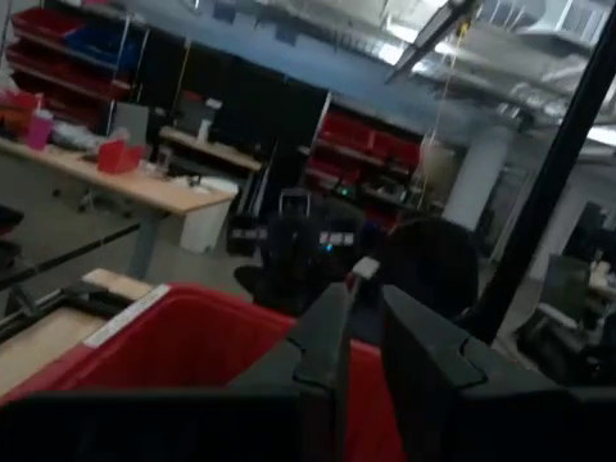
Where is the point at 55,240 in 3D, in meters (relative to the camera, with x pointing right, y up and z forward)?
(-1.694, -0.066, 2.844)

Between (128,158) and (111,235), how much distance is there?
135.9 cm

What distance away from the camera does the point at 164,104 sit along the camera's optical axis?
433.8cm

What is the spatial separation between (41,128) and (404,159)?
11.016 feet

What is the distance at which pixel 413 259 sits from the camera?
2162 millimetres

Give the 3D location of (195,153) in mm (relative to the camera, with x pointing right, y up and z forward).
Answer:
(-1122, 777, 4217)

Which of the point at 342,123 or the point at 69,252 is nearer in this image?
the point at 69,252

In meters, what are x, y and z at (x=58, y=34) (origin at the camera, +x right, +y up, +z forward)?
(-2.390, 1.888, 4.059)

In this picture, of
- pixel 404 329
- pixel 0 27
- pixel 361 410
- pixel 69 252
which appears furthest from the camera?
pixel 0 27

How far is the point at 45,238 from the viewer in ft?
9.229

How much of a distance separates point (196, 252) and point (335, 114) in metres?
2.087

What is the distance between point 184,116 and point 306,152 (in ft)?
4.297

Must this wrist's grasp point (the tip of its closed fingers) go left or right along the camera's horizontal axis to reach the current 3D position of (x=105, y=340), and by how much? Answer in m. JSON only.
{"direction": "left", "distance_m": 0.188}

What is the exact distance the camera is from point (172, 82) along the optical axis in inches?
171.04

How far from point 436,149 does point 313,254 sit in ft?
14.733

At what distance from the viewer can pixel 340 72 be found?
15.142 feet

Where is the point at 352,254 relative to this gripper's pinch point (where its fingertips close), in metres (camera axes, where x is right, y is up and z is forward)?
(0.050, -0.015, 0.496)

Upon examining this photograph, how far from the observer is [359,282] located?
2.084 meters

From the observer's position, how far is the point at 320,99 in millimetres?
4397

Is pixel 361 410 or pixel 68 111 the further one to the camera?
pixel 68 111

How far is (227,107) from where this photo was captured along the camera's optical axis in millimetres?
4379

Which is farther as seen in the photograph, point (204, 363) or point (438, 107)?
point (438, 107)

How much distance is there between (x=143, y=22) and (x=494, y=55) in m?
3.713

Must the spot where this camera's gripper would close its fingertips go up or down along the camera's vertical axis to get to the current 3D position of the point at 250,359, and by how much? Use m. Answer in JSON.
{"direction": "down", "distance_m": 0.148}

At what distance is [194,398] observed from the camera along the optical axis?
0.035 metres

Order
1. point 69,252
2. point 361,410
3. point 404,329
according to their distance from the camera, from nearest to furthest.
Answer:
1. point 404,329
2. point 361,410
3. point 69,252

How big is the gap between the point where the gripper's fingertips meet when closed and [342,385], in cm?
3.6
